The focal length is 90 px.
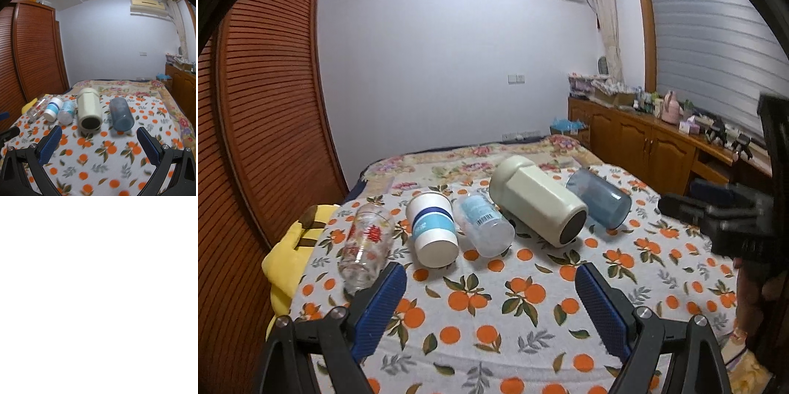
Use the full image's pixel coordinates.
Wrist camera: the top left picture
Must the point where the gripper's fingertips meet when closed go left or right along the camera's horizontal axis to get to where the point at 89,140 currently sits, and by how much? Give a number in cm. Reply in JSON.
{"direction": "left", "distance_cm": 2.8}

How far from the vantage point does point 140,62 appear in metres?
1.877

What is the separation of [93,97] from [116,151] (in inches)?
7.23

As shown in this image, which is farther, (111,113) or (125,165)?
(111,113)

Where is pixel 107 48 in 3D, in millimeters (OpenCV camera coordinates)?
(218, -1129, 1908)

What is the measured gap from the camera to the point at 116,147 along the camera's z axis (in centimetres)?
21.0

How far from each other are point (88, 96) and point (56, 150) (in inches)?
7.83

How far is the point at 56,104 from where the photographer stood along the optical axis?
1.103 feet

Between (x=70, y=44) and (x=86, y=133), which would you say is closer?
(x=86, y=133)

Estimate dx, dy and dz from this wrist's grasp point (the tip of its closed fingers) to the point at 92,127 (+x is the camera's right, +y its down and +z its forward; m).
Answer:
(-0.019, 0.047, 0.136)

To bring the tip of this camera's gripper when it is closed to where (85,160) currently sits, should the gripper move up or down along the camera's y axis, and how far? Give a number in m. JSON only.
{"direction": "down", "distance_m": 0.111}

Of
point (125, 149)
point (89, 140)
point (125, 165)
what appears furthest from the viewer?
point (89, 140)

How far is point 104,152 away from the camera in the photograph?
8.00 inches

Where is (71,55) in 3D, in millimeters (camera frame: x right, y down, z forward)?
(-688, -1094, 2167)

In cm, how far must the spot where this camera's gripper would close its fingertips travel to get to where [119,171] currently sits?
13.1

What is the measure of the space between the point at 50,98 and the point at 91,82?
3.174 feet

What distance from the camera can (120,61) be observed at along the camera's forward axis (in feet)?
6.556

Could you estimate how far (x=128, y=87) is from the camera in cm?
118.1

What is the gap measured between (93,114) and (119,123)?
0.242 ft

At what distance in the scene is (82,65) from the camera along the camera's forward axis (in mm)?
2234

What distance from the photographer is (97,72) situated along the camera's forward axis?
2251 mm

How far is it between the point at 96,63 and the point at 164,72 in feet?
5.658

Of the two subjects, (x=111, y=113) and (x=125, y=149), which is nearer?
(x=125, y=149)

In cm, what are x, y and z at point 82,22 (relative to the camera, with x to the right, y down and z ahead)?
(-38.1, -181.5, 167.9)

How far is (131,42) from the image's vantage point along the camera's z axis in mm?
1704

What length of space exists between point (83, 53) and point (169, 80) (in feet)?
6.679

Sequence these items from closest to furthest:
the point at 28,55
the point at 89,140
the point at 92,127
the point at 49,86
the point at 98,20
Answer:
the point at 89,140 → the point at 92,127 → the point at 28,55 → the point at 49,86 → the point at 98,20
